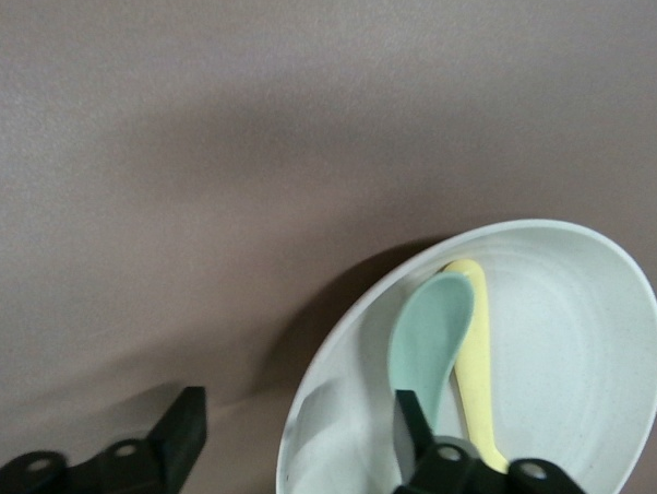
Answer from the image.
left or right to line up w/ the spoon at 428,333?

right

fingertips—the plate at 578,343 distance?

around 14.8cm

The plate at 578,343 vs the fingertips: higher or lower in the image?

higher

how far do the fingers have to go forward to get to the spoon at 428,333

around 1.2cm

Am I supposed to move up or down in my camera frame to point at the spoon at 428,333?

up

